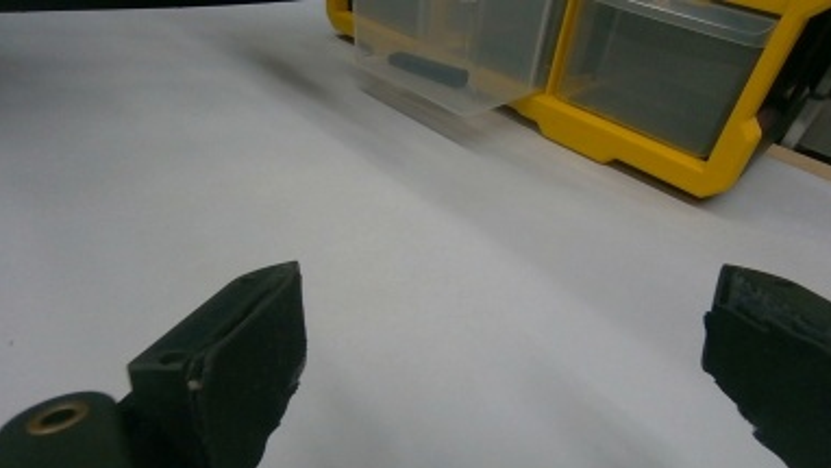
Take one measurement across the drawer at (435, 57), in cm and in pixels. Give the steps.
Actual span ≈ 13.3 cm
Endpoints: (362, 57), (549, 57)
Span in the image = 549 - 362 = 187 px
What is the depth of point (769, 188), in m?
0.324
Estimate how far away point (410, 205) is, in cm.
25.6
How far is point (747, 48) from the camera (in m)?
0.248
